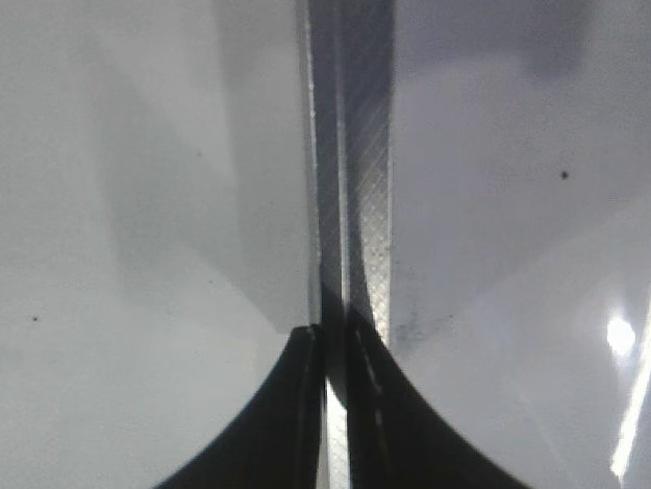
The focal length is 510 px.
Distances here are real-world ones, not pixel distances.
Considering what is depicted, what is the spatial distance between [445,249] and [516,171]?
0.023m

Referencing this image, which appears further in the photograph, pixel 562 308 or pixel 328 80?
pixel 562 308

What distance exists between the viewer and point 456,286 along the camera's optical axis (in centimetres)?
12.2

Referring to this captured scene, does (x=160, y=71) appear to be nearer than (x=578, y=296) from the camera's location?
Yes

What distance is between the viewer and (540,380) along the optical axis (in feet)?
0.447

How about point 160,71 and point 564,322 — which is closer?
point 160,71

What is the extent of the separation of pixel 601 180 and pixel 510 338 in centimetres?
4.3

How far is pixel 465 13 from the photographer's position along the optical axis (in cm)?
9.6

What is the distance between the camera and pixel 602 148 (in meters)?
0.111

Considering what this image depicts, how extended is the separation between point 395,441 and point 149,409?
0.254 ft

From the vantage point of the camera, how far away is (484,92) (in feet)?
0.340

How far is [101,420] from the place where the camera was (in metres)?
0.129

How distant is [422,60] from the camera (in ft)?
0.327

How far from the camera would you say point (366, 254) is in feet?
0.373

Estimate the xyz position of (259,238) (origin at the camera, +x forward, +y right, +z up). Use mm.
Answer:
(113, -15, 1)

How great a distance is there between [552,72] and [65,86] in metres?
0.095

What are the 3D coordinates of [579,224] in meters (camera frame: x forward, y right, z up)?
(0.118, 0.058, 0.005)

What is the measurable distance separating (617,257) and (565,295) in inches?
0.58

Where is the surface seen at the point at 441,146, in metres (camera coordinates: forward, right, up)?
(0.108, 0.024, 0.021)

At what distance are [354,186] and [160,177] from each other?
0.040 metres

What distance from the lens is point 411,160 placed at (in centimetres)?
10.8
